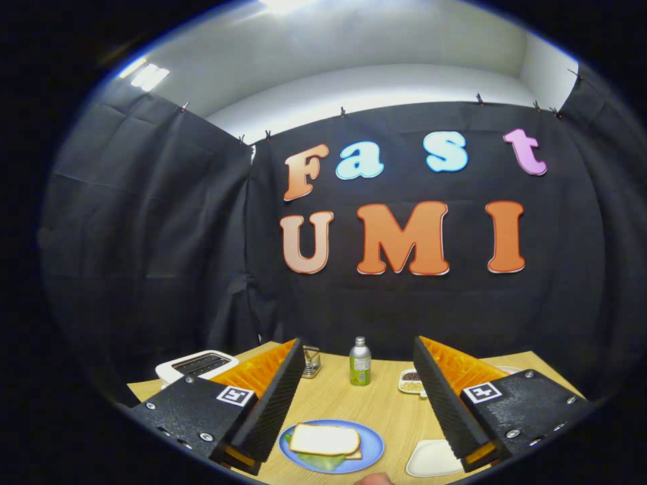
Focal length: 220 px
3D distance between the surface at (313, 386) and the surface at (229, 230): 42 in
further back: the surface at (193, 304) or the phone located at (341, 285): No phone in this image
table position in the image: (387, 404)
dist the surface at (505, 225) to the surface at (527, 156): 17 in
